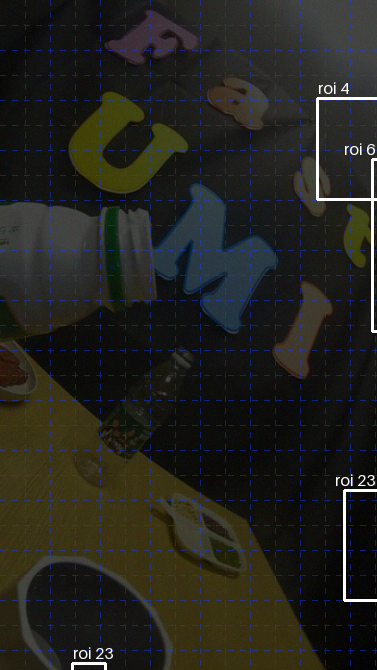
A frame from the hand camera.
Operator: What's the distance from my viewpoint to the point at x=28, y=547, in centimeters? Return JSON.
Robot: {"value_cm": 17.3}
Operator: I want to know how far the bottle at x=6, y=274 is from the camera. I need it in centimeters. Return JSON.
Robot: {"value_cm": 8.0}
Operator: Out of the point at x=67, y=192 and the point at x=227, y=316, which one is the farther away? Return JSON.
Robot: {"value": "point at x=227, y=316"}
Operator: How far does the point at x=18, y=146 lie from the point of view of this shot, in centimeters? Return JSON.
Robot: {"value_cm": 61.2}
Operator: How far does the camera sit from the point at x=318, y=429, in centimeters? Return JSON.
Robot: {"value_cm": 87.8}
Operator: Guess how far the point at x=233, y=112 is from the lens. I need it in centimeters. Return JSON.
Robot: {"value_cm": 81.7}
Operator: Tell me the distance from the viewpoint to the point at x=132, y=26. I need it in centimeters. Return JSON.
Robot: {"value_cm": 69.0}
